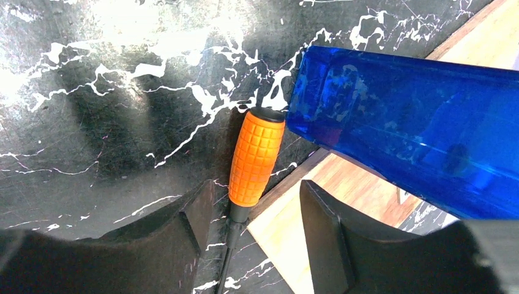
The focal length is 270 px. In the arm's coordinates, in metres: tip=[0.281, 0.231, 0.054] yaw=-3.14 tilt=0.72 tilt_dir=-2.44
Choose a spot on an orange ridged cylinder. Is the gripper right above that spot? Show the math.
Orange ridged cylinder: at (256, 151)
Spot straight below the gripper: (239, 170)
Error right in the image ~ 0.009 m
Error up in the image ~ 0.013 m
Image right, in the arm's axes = (cos(yaw), sin(yaw)) = (cos(-3.14), sin(-3.14)) = (-1.000, -0.002)
Image up, in the arm's axes = (-sin(yaw), cos(yaw)) = (0.002, -1.000)
Move = error right * image right + error up * image up = 0.009 * (-1.000, -0.002) + 0.013 * (0.002, -1.000) = (-0.009, -0.013) m
Target = tip + move = (0.281, 0.231) + (-0.009, -0.013) = (0.272, 0.218) m
Distance to move = sqrt((-0.009)**2 + (-0.013)**2) = 0.016 m
Lined up (within 0.02 m)? 0.016 < 0.02, so yes
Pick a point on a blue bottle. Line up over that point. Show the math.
Blue bottle: at (415, 116)
Spot straight below the gripper: (239, 170)
Error right in the image ~ 0.053 m
Error up in the image ~ 0.043 m
Image right, in the arm's axes = (cos(yaw), sin(yaw)) = (cos(-3.14), sin(-3.14)) = (-1.000, -0.002)
Image up, in the arm's axes = (-sin(yaw), cos(yaw)) = (0.002, -1.000)
Move = error right * image right + error up * image up = 0.053 * (-1.000, -0.002) + 0.043 * (0.002, -1.000) = (-0.053, -0.043) m
Target = tip + move = (0.281, 0.231) + (-0.053, -0.043) = (0.228, 0.188) m
Distance to move = sqrt((-0.053)**2 + (-0.043)**2) = 0.068 m
Lined up before moving (within 0.02 m)? 0.068 >= 0.02, so no
